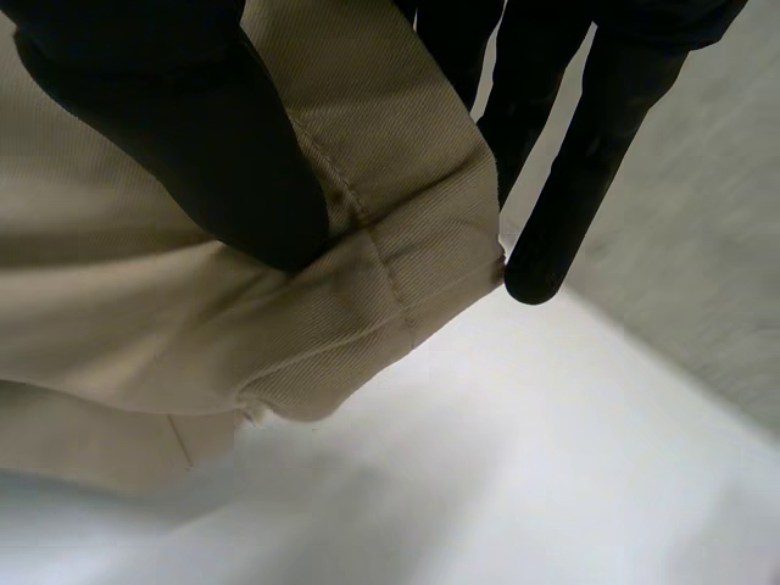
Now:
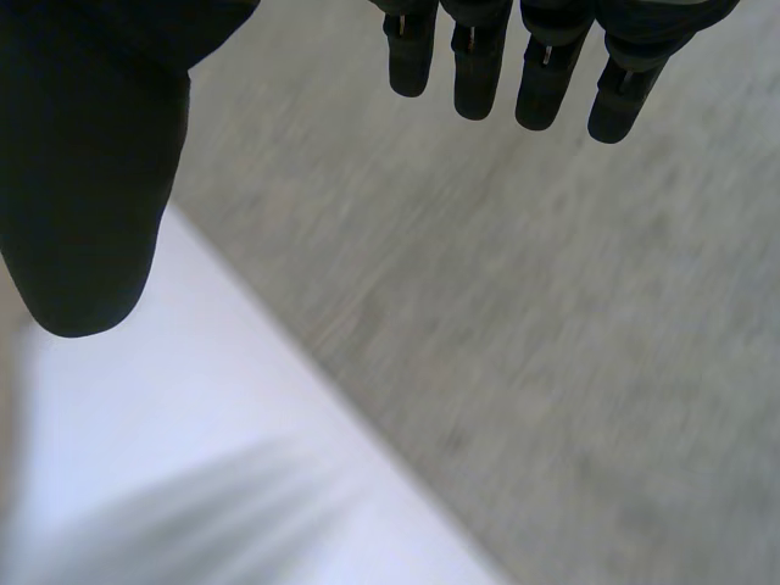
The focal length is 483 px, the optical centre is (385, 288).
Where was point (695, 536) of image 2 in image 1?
out of view
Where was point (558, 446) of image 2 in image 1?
[697, 232]
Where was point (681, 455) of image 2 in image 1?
out of view
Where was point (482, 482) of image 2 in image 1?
[626, 278]
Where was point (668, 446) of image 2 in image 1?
out of view
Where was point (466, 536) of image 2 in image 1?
[618, 327]
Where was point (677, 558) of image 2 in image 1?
out of view
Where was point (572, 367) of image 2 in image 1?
[703, 156]
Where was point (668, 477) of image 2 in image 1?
out of view
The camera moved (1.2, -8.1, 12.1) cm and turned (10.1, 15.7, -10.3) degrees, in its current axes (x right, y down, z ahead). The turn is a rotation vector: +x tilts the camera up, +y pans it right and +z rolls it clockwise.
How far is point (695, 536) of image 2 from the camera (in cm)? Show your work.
Match in image 1: out of view, so can't triangulate
Estimated depth ≈ 47.7 cm
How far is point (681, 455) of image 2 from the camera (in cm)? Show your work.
Match in image 1: out of view, so can't triangulate
Estimated depth ≈ 48.6 cm
